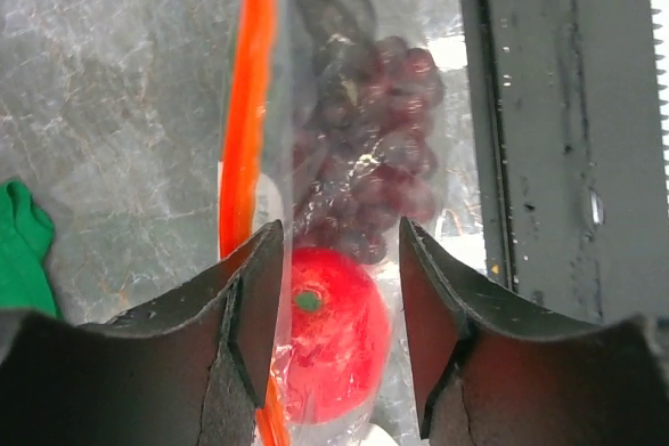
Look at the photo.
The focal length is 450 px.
How far off is the red apple located at column 333, row 326 from the hand's fingertips (m)? No need to be exact. Digits only. 0.06
